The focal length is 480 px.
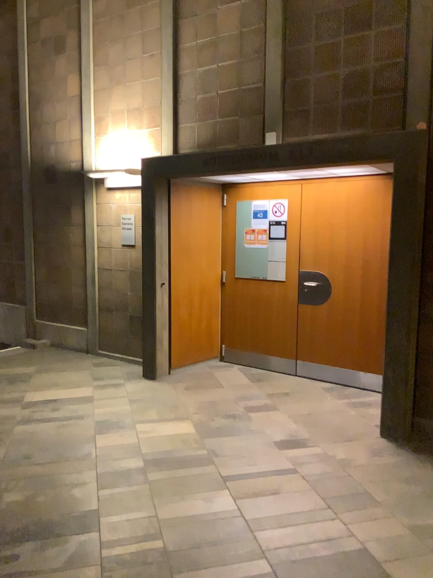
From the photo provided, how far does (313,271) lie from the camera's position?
4.93 m

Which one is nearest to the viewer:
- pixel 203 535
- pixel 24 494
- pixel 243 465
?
pixel 203 535

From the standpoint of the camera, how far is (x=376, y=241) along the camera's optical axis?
451 cm

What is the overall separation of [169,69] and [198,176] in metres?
1.30

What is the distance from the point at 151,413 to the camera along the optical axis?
394 centimetres

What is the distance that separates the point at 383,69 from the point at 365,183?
43.9 inches

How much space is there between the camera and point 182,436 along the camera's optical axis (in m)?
3.54

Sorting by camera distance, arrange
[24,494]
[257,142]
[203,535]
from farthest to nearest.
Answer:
[257,142], [24,494], [203,535]

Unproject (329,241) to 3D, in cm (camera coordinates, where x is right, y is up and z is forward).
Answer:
(114, 41, 480)

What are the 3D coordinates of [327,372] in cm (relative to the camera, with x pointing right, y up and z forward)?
(114, -92, 491)

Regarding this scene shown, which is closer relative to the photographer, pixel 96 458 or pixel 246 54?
pixel 96 458

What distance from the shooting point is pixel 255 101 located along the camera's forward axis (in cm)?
437

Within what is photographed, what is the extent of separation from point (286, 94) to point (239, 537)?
3465 millimetres

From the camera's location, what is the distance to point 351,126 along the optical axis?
153 inches

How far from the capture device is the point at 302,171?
13.0 ft

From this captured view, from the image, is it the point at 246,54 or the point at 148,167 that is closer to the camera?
the point at 246,54

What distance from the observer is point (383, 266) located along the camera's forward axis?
4.49 metres

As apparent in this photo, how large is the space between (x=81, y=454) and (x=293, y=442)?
4.88ft

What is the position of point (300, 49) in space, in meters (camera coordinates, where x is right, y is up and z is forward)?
(0.72, 1.99, 4.10)

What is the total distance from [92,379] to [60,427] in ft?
3.84

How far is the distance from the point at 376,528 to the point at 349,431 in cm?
123

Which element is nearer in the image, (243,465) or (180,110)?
(243,465)

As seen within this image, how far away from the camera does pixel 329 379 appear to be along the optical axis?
15.9ft
